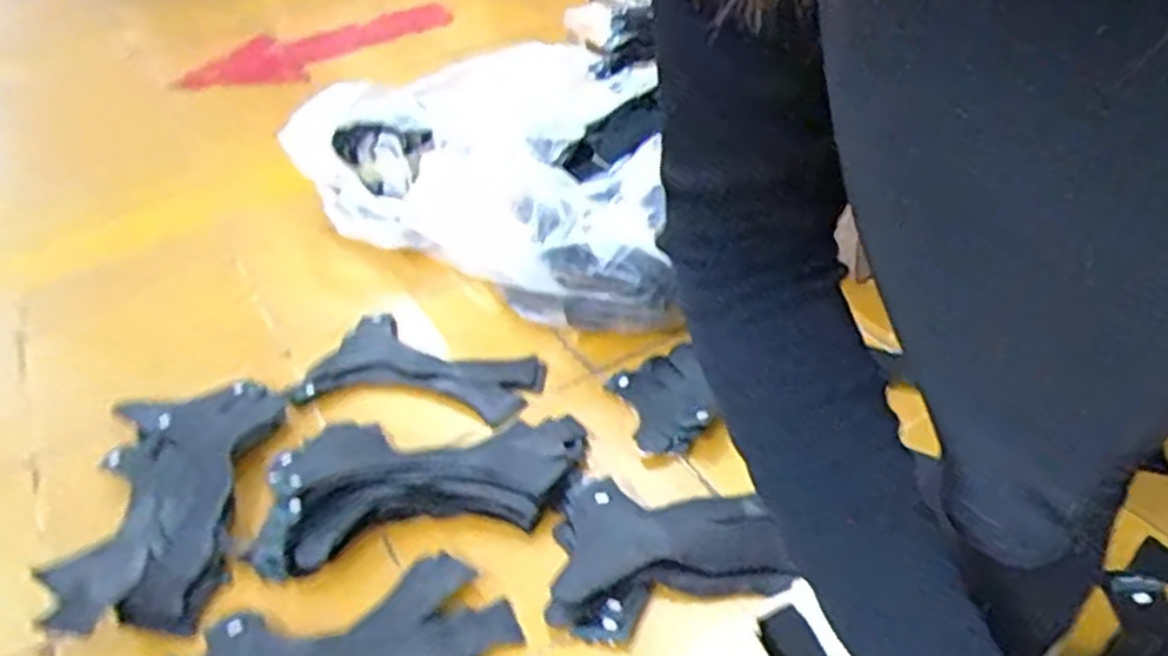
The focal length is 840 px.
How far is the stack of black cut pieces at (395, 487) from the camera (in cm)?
58.5
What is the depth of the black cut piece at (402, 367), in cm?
70.4
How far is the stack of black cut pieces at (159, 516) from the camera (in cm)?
59.7
